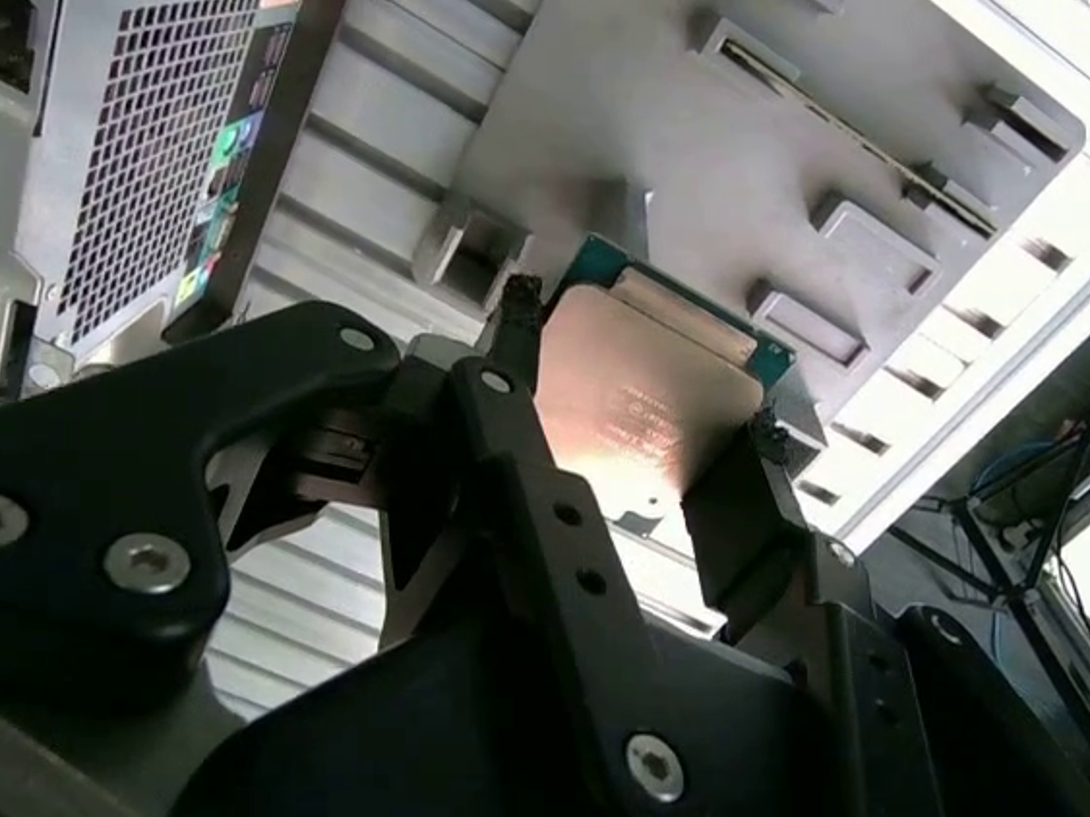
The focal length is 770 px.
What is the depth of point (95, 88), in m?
0.186
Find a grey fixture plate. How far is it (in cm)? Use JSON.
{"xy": [610, 95], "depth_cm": 31.3}
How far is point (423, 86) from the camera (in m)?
0.320
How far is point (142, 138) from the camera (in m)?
0.224
